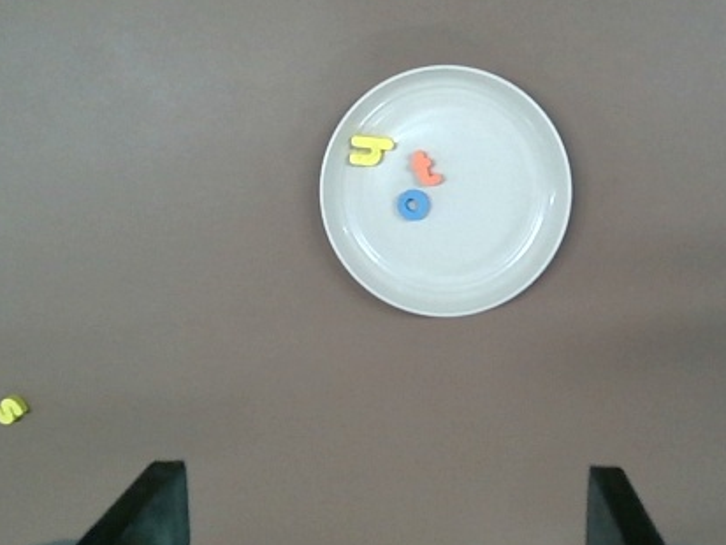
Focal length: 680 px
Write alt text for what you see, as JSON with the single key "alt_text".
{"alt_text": "Top-down view of a round, pale plate holding three colourful letter-shaped pieces, with another yellow piece at the left edge of the view."}
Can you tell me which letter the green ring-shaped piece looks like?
The ring-shaped piece is blue rather than green, and it looks like the letter o.
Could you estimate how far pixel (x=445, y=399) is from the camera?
Roughly 0.590 m.
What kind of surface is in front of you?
It's a plain, flat, brownish-grey surface.
